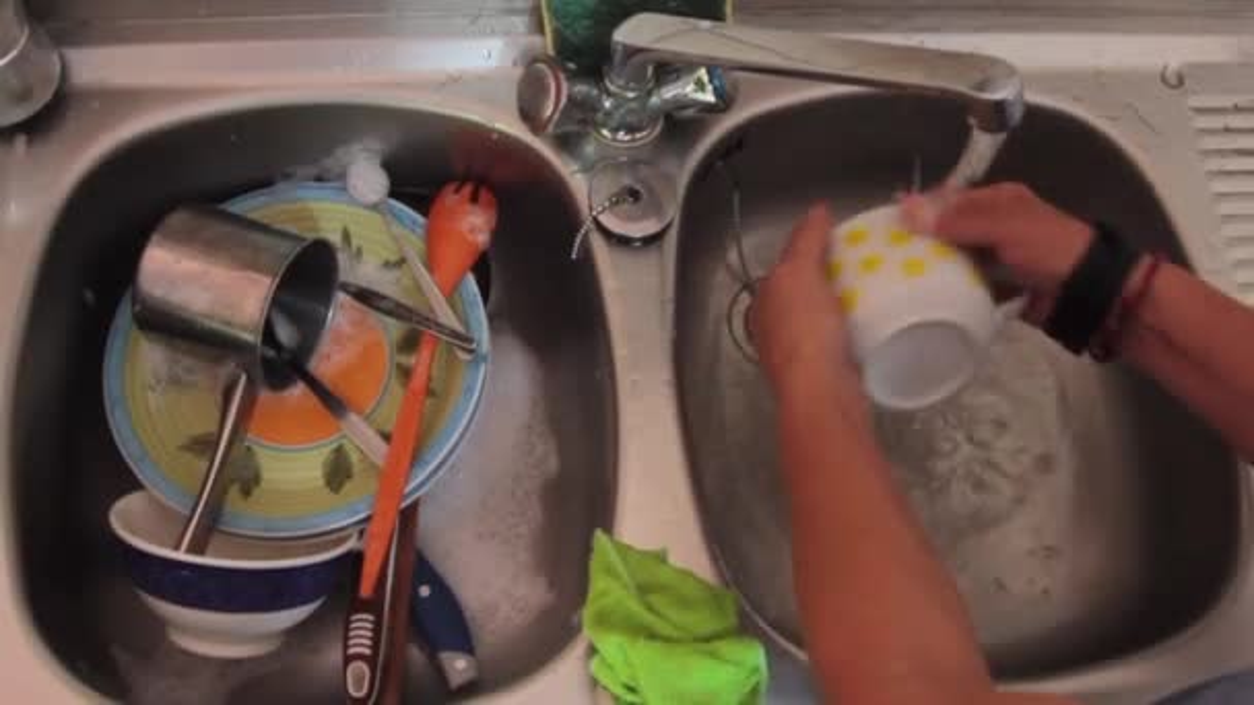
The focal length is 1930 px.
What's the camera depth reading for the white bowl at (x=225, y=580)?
1.08 meters
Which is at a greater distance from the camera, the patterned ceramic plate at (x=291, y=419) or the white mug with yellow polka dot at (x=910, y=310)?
the patterned ceramic plate
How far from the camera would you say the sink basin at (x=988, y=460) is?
1.29 meters
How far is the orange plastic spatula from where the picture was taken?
1.22 meters
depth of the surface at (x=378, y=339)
1.21 meters
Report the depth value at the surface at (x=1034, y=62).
1.30 meters
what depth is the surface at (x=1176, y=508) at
1.26 meters
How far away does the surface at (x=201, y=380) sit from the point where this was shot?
1.19 meters
